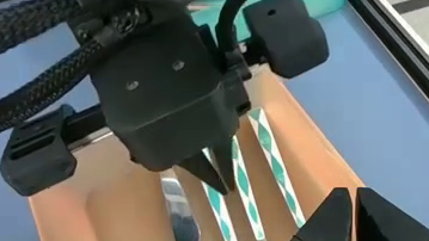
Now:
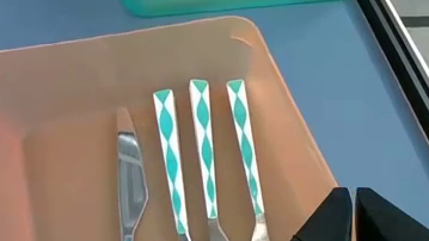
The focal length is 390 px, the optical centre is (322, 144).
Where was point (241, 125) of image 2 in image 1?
[269, 149]
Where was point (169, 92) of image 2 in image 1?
hidden
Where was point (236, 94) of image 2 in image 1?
[257, 122]
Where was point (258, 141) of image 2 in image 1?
[287, 160]
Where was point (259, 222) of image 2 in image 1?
hidden
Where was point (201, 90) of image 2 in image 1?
hidden
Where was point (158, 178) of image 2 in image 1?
[205, 212]
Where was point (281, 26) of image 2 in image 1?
hidden
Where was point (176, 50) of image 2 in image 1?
hidden
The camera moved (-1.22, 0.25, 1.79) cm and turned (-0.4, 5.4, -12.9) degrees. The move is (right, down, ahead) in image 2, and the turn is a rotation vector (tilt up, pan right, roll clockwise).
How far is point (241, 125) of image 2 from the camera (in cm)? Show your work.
Match in image 1: (269, 149)
Lens distortion: small
Without the rotation = (269, 149) rotated by (0.4, -5.4, 12.9) degrees = (232, 130)
Disparity in x = 232 - 241 = -9 px, too small to triangulate
Estimated depth ≈ 31.6 cm
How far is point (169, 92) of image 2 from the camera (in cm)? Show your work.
Match in image 1: hidden, so can't triangulate
Estimated depth ≈ 31.2 cm
